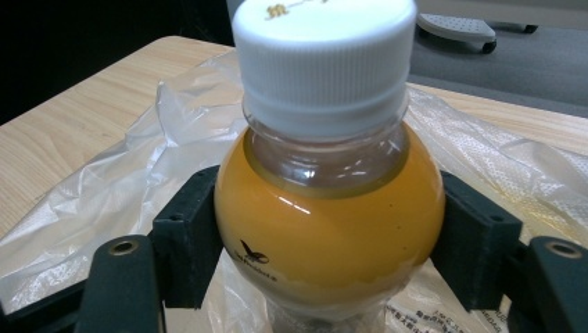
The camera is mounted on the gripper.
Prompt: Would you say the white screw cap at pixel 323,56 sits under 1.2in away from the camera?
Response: No.

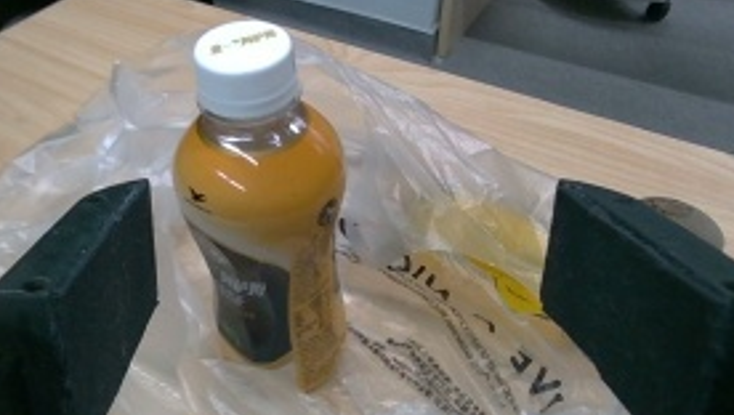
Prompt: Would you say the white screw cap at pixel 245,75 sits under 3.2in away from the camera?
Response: No.

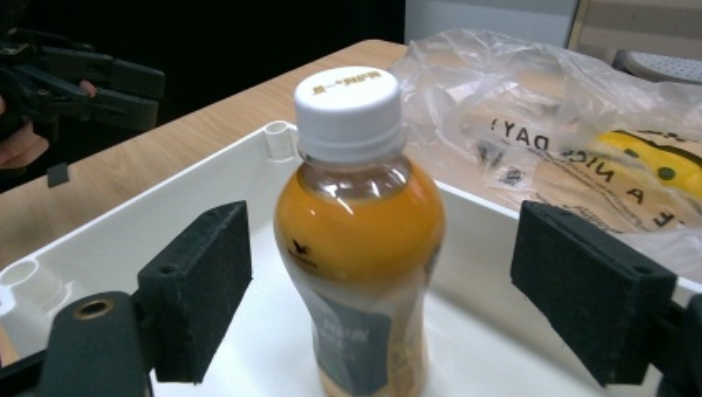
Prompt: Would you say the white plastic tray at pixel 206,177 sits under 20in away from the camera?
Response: Yes.

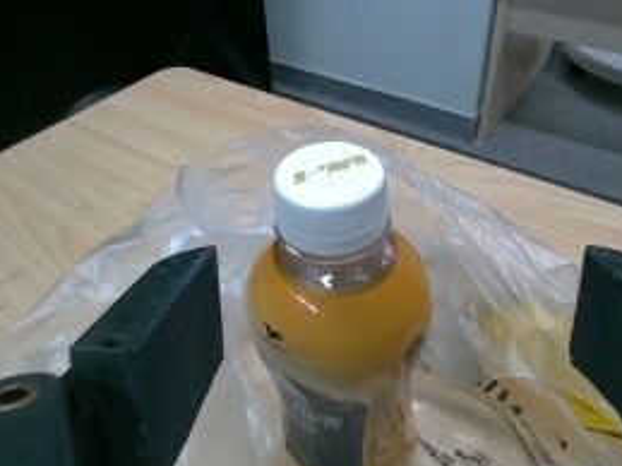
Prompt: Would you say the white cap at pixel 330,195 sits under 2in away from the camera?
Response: No.

